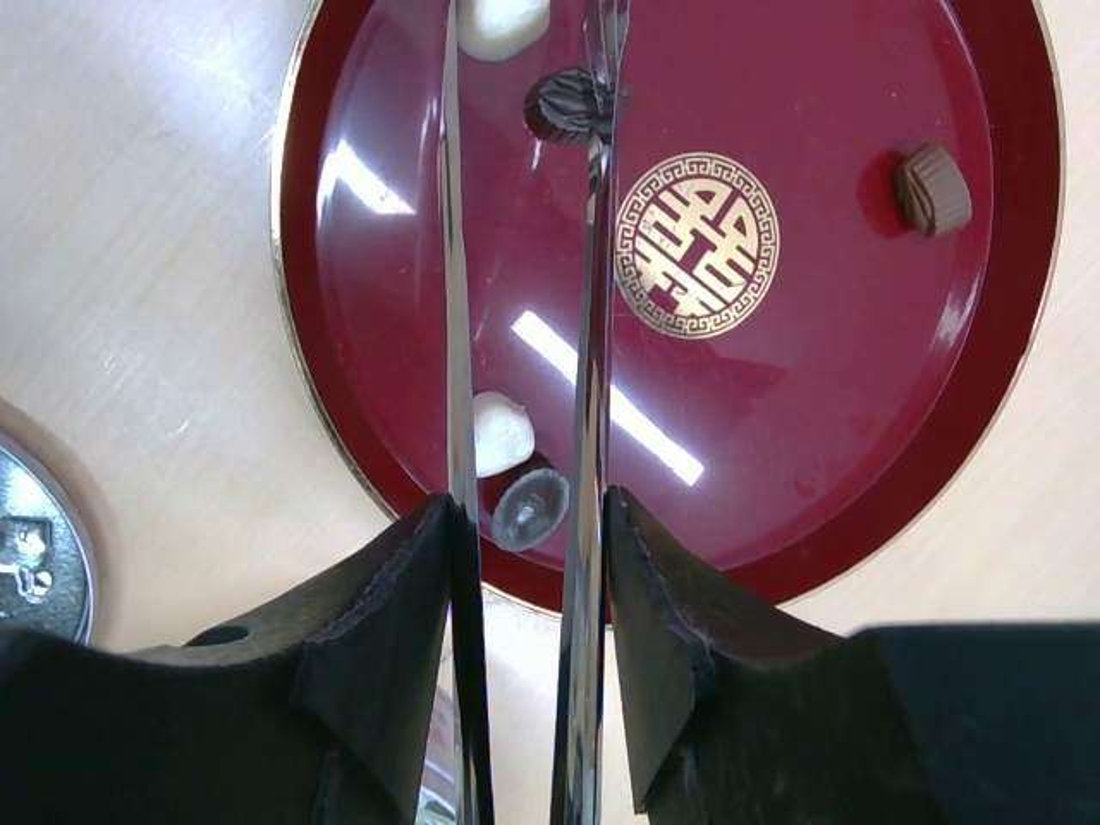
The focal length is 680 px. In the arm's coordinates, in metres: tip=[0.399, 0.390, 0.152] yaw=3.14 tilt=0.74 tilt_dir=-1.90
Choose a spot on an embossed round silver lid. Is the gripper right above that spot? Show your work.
Embossed round silver lid: pixel (43, 540)
Spot straight below the gripper: (457, 420)
Gap right in the image ≈ -0.142 m
Gap up in the image ≈ -0.033 m
Image right, in the arm's axes = (cos(yaw), sin(yaw)) = (cos(3.14), sin(3.14)) = (-1.000, 0.002)
Image up, in the arm's axes = (-sin(yaw), cos(yaw)) = (-0.002, -1.000)
Move = gap right × image right + gap up × image up = -0.142 × (-1.000, 0.002) + (-0.033) × (-0.002, -1.000) = (0.142, 0.033) m
Target = tip + move = (0.399, 0.390) + (0.142, 0.033) = (0.541, 0.423) m
Distance to move = √(0.142² + 0.033²) = 0.146 m
Lined up (within 0.02 m)? 0.146 ≥ 0.02, so no
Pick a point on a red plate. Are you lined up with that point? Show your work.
Red plate: pixel (803, 396)
Spot straight below the gripper: (457, 420)
Gap right in the image ≈ 0.146 m
Gap up in the image ≈ 0.002 m
Image right, in the arm's axes = (cos(yaw), sin(yaw)) = (cos(3.14), sin(3.14)) = (-1.000, 0.002)
Image up, in the arm's axes = (-sin(yaw), cos(yaw)) = (-0.002, -1.000)
Move = gap right × image right + gap up × image up = 0.146 × (-1.000, 0.002) + 0.002 × (-0.002, -1.000) = (-0.146, -0.002) m
Target = tip + move = (0.399, 0.390) + (-0.146, -0.002) = (0.253, 0.388) m
Distance to move = √((-0.146)² + (-0.002)²) = 0.146 m
Lined up (within 0.02 m)? 0.146 ≥ 0.02, so no
